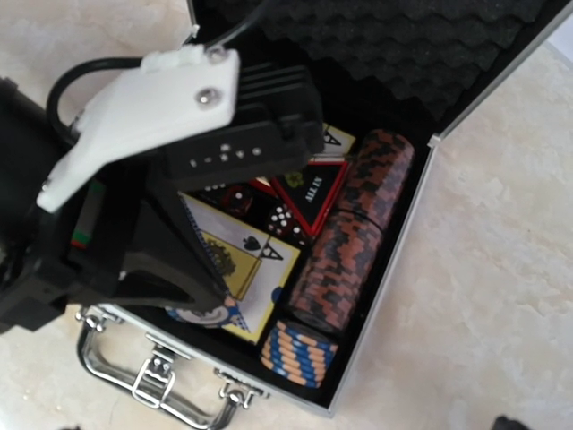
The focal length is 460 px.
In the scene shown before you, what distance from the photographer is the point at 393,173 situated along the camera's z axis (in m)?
0.30

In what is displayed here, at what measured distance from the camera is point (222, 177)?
142 mm

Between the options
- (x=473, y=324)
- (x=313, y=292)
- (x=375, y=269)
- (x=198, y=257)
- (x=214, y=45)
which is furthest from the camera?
(x=473, y=324)

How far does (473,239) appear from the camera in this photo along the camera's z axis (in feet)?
1.10

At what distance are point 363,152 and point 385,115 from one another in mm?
36

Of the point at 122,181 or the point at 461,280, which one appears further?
the point at 461,280

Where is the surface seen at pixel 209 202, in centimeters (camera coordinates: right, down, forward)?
(-4.7, -0.8, 29.7)

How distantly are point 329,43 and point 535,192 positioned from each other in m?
0.22

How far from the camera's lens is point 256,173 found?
0.461 feet

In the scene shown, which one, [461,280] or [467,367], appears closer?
[467,367]

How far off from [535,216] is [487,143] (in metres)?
0.07

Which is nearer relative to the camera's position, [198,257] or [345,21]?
[198,257]

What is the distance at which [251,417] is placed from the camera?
0.27 m

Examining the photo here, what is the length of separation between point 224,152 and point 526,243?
0.992 ft

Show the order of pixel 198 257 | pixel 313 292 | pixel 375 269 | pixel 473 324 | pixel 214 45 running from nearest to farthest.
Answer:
pixel 214 45 < pixel 198 257 < pixel 313 292 < pixel 375 269 < pixel 473 324

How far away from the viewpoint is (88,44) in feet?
1.17

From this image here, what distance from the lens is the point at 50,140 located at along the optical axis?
0.15 meters

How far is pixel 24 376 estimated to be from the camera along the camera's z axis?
256 millimetres

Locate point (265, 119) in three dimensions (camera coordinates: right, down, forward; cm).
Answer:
(-0.5, -2.7, 12.6)

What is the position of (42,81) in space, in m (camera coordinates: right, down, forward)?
(-0.193, -0.107, 0.335)

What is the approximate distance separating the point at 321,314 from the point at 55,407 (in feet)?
0.57

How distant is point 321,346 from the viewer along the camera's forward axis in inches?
9.87

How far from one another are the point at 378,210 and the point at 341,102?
8.7cm
